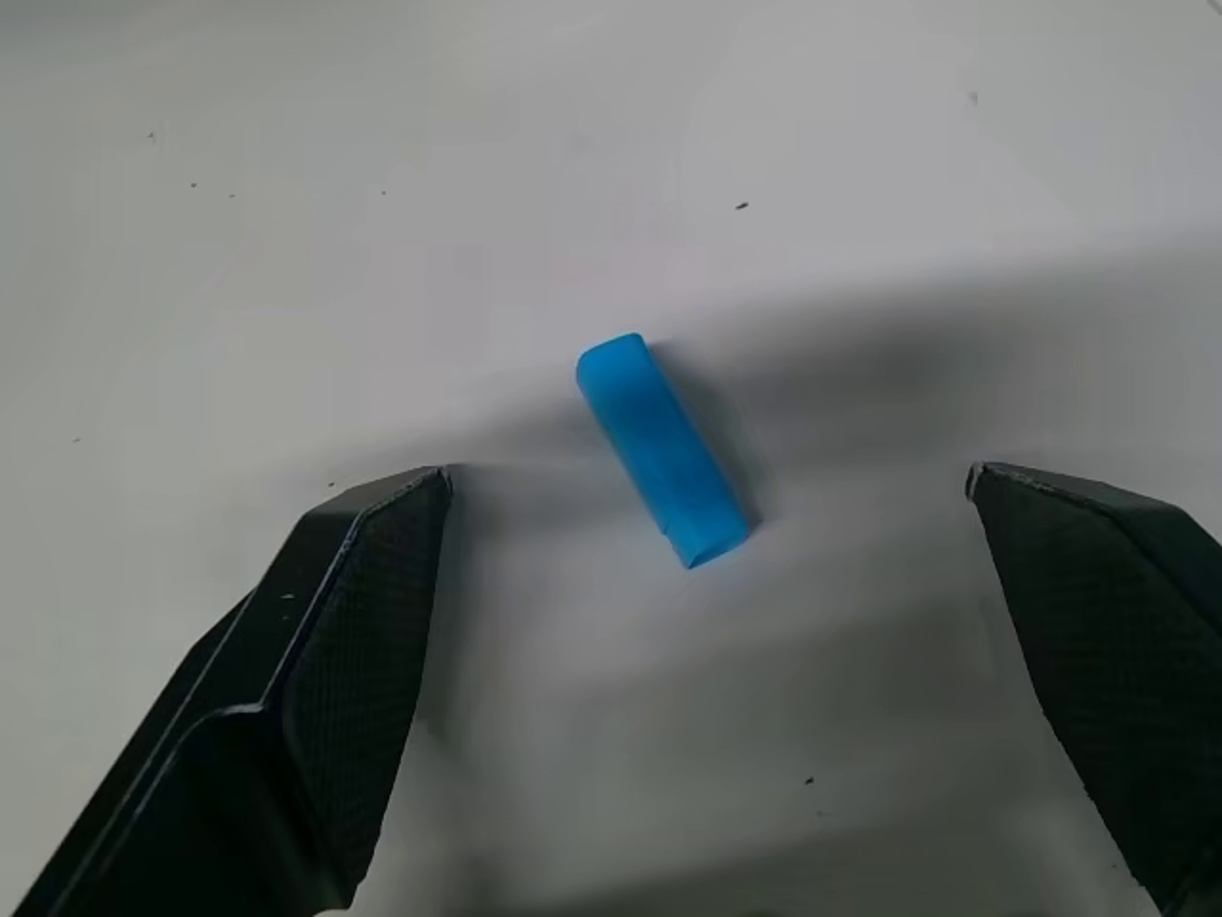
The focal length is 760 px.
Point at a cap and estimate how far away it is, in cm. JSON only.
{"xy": [661, 449], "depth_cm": 10.3}
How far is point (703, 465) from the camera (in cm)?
10.3
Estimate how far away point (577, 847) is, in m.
0.091
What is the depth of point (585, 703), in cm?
9.7
